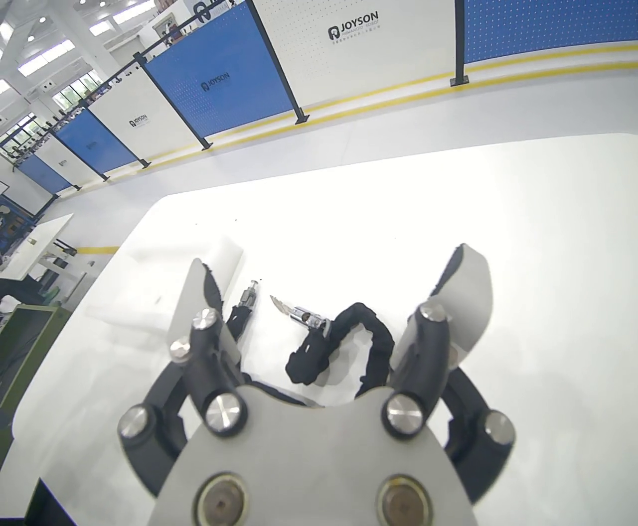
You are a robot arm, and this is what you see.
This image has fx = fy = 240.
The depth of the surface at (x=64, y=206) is 148.9 in.
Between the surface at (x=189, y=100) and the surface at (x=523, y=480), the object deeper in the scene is the surface at (x=189, y=100).
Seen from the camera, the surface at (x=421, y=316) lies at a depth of 3.2 in.
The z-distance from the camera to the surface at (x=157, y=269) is 17.3 in.
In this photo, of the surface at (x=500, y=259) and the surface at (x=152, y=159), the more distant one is the surface at (x=152, y=159).
